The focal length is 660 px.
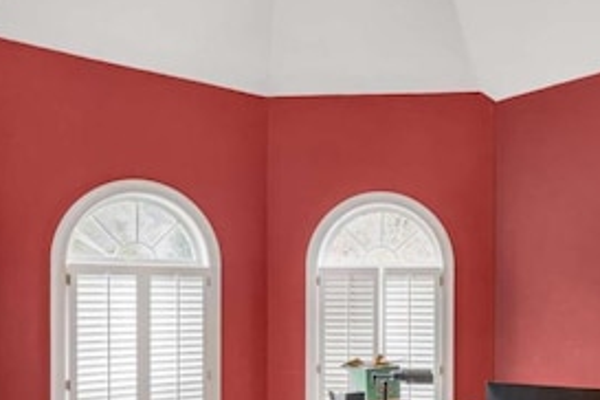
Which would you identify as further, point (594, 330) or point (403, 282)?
point (403, 282)

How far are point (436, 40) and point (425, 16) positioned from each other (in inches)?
7.6

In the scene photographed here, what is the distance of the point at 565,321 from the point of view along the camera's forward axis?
13.9 feet

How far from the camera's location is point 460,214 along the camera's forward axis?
485cm

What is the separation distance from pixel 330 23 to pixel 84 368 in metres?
2.84

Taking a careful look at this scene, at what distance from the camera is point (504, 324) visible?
468 cm

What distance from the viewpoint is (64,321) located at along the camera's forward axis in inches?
173

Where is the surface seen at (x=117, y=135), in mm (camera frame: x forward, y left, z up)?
(4726, 1164, 395)

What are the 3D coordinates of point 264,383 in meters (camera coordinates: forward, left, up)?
(4.99, 0.25, -1.41)

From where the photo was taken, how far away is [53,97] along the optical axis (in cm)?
457

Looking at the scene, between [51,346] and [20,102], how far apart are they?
151 centimetres

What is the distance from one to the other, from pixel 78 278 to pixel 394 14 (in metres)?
2.72

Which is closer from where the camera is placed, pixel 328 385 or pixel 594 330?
pixel 594 330

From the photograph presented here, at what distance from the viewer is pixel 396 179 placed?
4.95 meters

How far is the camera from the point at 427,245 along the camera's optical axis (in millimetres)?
4879

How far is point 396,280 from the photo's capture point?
15.9 feet

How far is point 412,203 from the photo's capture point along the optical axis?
16.0 ft

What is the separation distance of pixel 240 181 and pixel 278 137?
453 mm

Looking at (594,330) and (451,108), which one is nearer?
(594,330)

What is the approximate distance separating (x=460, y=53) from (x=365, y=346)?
7.29 feet

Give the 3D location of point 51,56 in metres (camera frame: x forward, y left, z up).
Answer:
(4.58, 1.49, 0.85)
